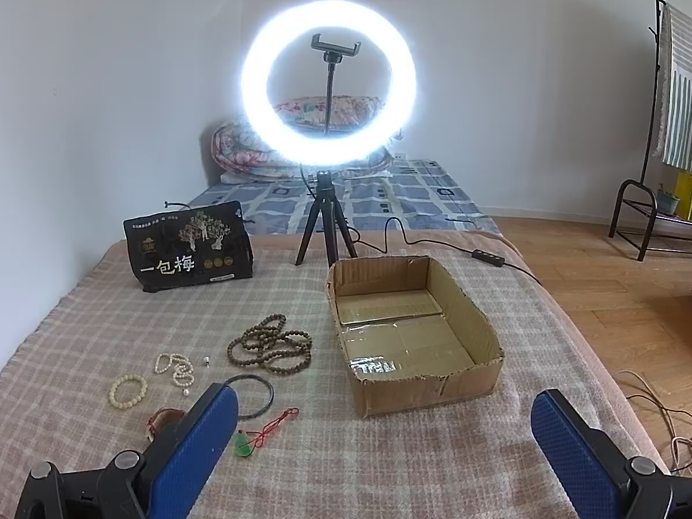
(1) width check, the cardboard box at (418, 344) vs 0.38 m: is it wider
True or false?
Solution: False.
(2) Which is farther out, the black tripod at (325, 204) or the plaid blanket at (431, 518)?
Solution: The black tripod.
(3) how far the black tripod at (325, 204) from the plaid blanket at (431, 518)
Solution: 0.487 m.
